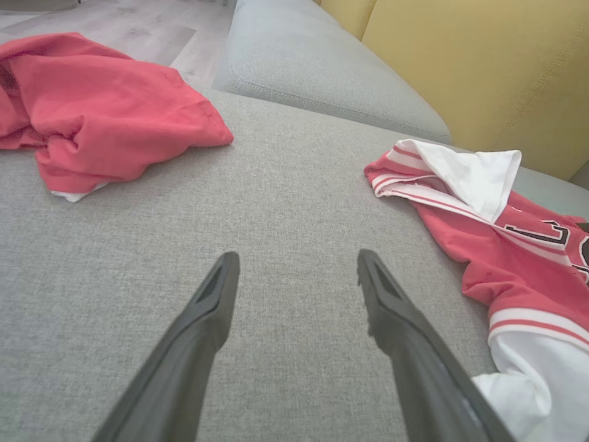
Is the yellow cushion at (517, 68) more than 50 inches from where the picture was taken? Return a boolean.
false
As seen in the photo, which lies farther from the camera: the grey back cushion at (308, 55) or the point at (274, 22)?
the point at (274, 22)
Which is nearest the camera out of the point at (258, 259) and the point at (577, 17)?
the point at (258, 259)
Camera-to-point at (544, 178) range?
19.2 inches
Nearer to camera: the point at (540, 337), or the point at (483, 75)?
the point at (540, 337)
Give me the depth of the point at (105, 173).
7.3 inches
